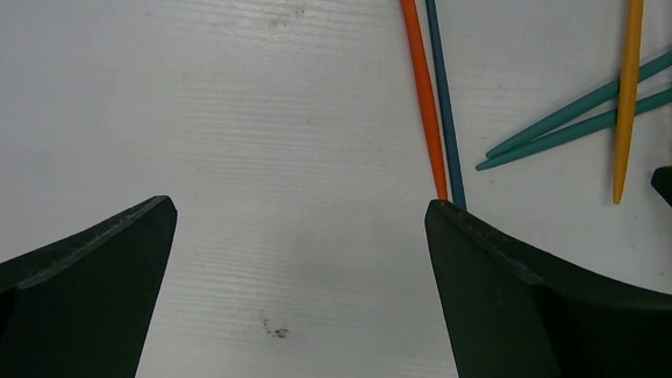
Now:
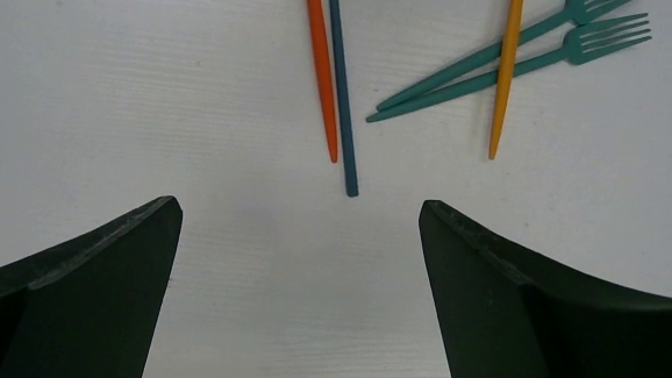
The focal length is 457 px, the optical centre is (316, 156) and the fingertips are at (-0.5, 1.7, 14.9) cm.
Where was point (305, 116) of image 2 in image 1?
[413, 167]
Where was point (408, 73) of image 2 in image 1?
[518, 119]
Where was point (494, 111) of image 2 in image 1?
[616, 152]
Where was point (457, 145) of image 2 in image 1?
[576, 191]
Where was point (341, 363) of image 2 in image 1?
out of view
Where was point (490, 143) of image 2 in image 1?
[613, 187]
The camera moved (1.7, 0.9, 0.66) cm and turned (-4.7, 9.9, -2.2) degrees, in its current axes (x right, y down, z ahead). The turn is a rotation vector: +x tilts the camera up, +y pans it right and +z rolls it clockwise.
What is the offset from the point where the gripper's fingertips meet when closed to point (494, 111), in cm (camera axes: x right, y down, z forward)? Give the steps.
In image 1: (616, 152)
Lens distortion: small, but the shift is too small to rely on once the turn is undone
Depth by eye ≈ 27.1 cm
Right of the camera = (x - centre x) · depth / focal length = (494 - 316) · 27.1 / 457 = 10.6 cm
Down from the camera = (y - centre y) · depth / focal length = (111 - 156) · 27.1 / 457 = -2.7 cm
Offset = (right, down, depth) - fingertips = (10.6, -2.7, 27.1) - (-0.5, 1.7, 14.9) = (11.1, -4.4, 12.2) cm
Is that point where the fingertips would close? no
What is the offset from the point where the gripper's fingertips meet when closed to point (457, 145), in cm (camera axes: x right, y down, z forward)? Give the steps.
In image 1: (576, 191)
Lens distortion: small, but the shift is too small to rely on once the turn is undone
Depth by eye ≈ 28.0 cm
Right of the camera = (x - centre x) · depth / focal length = (457 - 316) · 28.0 / 457 = 8.6 cm
Down from the camera = (y - centre y) · depth / focal length = (145 - 156) · 28.0 / 457 = -0.7 cm
Offset = (right, down, depth) - fingertips = (8.6, -0.7, 28.0) - (-0.5, 1.7, 14.9) = (9.1, -2.4, 13.1) cm
Is that point where the fingertips would close? no
